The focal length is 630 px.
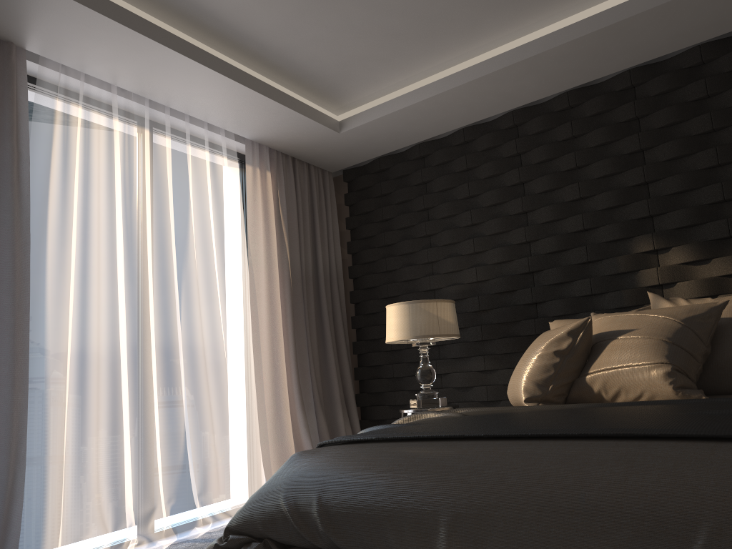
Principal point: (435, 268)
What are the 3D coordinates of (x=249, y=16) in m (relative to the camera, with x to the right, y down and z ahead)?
(-0.95, -1.29, 3.23)

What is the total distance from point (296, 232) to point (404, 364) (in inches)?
49.2

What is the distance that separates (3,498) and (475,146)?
10.8 ft

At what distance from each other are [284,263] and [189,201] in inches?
32.8

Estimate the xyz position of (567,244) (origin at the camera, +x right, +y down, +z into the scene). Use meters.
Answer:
(0.82, -0.14, 3.89)

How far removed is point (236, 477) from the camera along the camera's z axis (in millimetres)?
3877

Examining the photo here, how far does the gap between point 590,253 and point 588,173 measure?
0.50 metres

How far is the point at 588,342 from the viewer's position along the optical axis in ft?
8.89

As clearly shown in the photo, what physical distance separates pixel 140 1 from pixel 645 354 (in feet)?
9.31

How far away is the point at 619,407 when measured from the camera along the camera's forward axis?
2.20m

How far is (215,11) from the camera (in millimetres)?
3164

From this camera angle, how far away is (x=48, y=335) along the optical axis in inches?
117

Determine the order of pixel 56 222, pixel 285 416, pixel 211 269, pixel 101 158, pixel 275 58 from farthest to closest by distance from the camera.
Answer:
pixel 285 416, pixel 211 269, pixel 275 58, pixel 101 158, pixel 56 222

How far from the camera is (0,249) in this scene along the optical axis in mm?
2794

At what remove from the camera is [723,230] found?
335 cm

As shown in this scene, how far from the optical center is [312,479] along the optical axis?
2024 millimetres

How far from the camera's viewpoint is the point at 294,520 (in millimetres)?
1958

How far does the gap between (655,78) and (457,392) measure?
2.34 metres

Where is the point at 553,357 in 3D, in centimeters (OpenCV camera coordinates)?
(51, 38, 270)

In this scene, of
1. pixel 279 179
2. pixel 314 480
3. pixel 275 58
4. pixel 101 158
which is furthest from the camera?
pixel 279 179

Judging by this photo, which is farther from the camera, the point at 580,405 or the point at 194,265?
the point at 194,265

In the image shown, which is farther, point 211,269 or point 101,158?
point 211,269

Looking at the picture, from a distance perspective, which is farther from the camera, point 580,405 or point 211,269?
point 211,269
